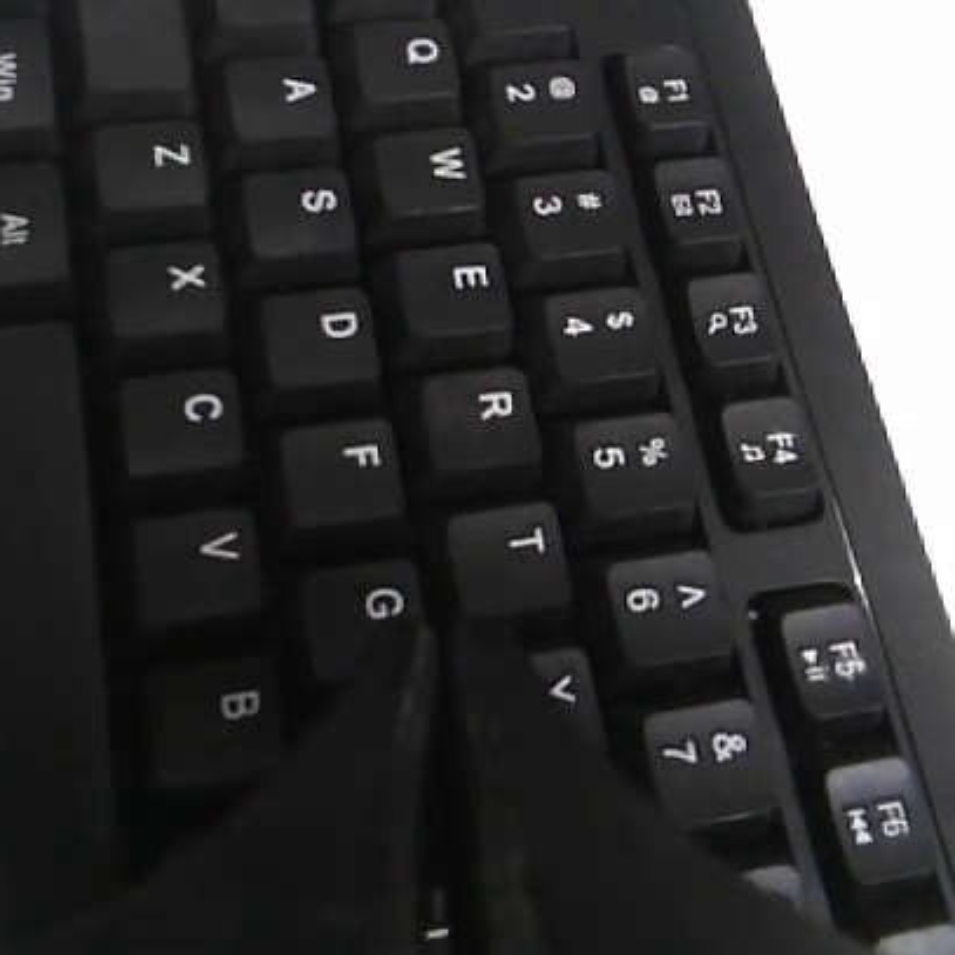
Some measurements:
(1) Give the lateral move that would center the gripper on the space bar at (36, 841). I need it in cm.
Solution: left by 4.5 centimeters
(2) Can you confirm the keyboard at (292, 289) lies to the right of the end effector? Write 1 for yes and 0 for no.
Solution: 0
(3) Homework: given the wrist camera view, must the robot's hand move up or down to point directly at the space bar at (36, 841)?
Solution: down
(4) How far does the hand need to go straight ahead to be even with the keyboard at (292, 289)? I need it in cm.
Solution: approximately 5.3 centimeters
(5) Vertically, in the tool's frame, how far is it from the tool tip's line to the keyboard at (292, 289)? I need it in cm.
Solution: up by 3.8 centimeters
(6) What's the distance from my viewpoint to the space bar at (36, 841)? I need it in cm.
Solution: approximately 12.9 centimeters
